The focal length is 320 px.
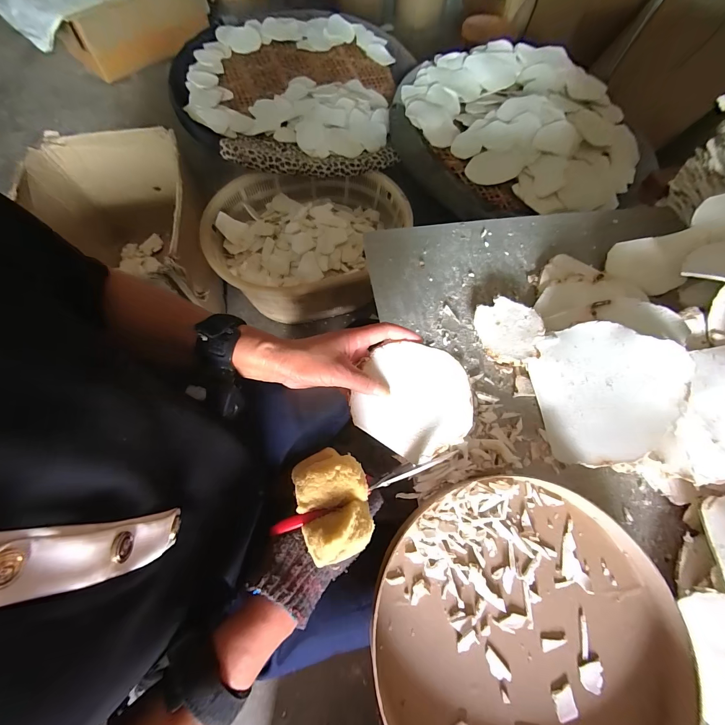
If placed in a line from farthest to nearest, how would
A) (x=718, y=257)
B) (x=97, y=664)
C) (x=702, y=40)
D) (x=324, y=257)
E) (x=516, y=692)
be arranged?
(x=702, y=40) → (x=324, y=257) → (x=718, y=257) → (x=516, y=692) → (x=97, y=664)

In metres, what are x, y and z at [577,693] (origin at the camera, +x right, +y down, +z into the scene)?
(0.217, 0.333, 0.322)

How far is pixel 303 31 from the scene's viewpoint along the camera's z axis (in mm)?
1410

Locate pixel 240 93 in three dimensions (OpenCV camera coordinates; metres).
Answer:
(-0.465, -1.022, 1.218)

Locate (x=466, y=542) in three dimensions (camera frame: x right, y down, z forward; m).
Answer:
(0.119, 0.206, 0.367)

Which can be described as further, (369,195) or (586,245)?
(369,195)

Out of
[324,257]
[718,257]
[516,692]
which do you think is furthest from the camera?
[324,257]

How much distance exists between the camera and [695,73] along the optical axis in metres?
1.114

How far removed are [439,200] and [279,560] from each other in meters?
1.071

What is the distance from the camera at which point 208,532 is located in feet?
0.954

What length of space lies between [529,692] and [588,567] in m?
0.139

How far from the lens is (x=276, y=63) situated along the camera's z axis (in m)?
1.281

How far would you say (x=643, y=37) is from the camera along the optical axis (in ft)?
3.832

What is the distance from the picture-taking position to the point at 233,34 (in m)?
1.351

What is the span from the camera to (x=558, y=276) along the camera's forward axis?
50.5 centimetres

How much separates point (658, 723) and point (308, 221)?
1.046 metres

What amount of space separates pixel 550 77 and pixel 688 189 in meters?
0.890

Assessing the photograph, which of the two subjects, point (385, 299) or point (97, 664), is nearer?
point (97, 664)

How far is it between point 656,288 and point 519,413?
0.970 ft

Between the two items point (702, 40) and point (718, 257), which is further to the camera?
point (702, 40)

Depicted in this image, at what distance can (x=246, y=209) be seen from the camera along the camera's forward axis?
41.33 inches

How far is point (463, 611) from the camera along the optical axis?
0.347m

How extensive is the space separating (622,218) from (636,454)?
0.451 metres
